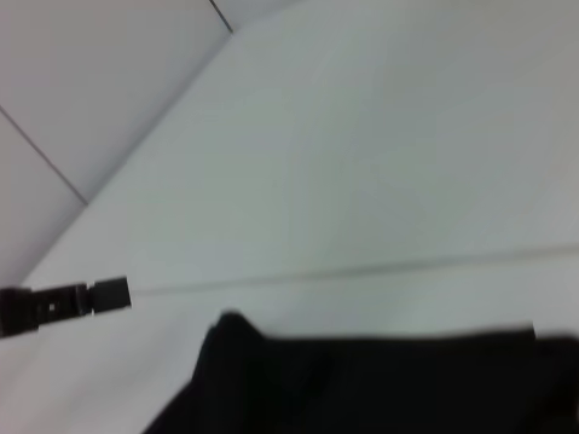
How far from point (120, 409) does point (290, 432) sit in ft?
0.589

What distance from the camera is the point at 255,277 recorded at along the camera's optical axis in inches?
22.45

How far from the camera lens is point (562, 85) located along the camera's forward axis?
0.527 m

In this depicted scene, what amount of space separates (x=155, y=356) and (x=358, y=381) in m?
0.211

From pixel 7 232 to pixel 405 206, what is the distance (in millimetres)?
580

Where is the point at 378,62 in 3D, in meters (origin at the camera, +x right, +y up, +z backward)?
(0.092, 0.159, -0.756)

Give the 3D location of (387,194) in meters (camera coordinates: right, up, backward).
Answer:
(0.074, 0.017, -0.551)

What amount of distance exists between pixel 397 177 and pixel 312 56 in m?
0.366

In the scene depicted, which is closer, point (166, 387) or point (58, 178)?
point (166, 387)

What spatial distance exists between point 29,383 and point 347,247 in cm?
33.1

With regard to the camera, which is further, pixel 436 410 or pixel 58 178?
pixel 58 178

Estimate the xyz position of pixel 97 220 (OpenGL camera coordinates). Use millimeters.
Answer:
(-233, -4, -890)

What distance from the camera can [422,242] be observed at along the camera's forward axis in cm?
48.1

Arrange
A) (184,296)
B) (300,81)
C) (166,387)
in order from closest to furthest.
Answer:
(166,387) → (184,296) → (300,81)

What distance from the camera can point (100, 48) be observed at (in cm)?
101.7

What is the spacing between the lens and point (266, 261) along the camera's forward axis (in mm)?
580

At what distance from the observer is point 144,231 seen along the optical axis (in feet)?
2.561

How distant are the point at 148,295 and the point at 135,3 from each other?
1.840ft

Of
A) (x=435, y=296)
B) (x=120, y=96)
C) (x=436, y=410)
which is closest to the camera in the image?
(x=436, y=410)

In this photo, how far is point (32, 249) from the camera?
0.932 metres

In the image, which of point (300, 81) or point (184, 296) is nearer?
point (184, 296)

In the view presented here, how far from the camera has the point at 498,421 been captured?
1.101 feet

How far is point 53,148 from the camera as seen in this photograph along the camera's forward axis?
959 millimetres
